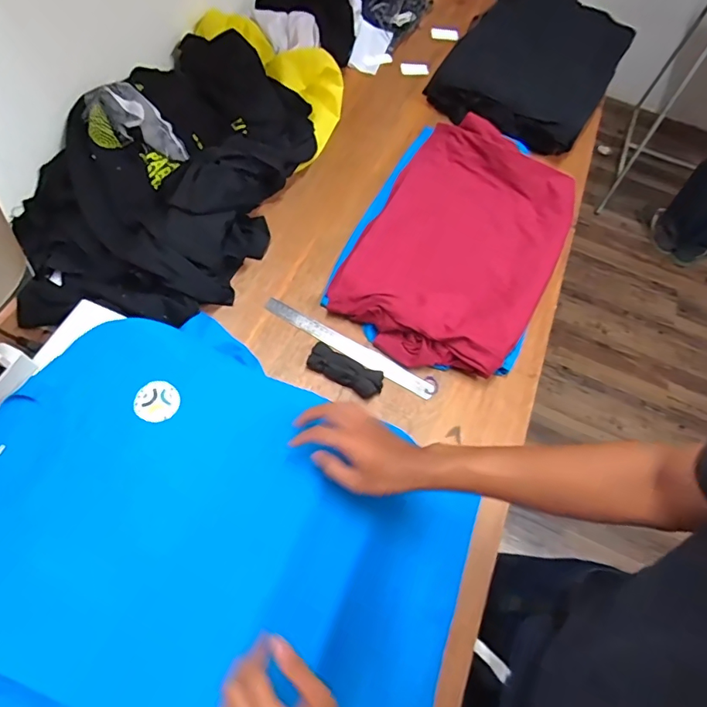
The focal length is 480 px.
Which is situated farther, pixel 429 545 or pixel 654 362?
pixel 654 362

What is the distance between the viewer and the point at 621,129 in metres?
2.380

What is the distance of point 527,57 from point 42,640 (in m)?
1.310

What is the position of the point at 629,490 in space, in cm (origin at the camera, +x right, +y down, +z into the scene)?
(25.6, 12.8, 44.7)

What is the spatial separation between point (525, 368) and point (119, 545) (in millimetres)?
682

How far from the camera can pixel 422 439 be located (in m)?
0.755

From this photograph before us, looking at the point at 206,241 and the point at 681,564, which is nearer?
the point at 681,564

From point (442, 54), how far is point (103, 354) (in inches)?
44.01

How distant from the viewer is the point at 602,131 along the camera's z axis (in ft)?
7.712

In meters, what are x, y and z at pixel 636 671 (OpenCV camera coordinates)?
(0.220, 0.247, 0.377)

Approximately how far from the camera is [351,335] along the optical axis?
2.724 feet

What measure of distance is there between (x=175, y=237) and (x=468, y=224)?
1.786 feet

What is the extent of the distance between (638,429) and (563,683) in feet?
4.916

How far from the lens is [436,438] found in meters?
0.763

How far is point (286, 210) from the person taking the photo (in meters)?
0.947

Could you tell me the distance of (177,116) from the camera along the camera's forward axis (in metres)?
0.881

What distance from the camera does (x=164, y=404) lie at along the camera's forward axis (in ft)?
2.072

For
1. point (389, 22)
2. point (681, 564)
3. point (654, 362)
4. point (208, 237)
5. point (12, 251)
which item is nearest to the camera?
point (681, 564)

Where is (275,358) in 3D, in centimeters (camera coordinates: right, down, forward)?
(-13.0, 0.8, 79.4)

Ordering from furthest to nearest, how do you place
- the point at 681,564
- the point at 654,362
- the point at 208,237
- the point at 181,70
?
the point at 654,362 > the point at 181,70 > the point at 208,237 > the point at 681,564

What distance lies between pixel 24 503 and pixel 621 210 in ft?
7.795

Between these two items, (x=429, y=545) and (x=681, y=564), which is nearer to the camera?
(x=681, y=564)

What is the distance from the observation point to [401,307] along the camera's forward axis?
77.6 centimetres
